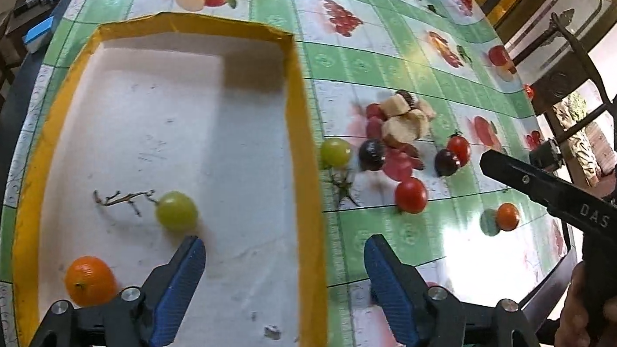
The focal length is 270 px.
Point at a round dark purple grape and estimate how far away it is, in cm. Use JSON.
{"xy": [372, 152], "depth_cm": 21.9}
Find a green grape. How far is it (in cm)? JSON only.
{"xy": [176, 212], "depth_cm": 16.1}
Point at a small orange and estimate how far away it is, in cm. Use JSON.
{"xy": [508, 216], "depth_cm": 23.6}
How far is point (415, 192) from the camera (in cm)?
20.9
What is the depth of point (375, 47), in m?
0.318
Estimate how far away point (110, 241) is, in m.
0.154
